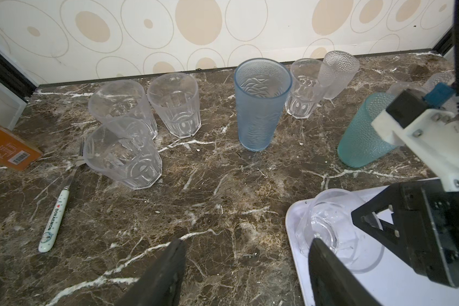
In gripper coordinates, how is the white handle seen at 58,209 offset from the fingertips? left by 285 mm, down by 118 mm and forward by 151 mm
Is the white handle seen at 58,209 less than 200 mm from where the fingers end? no
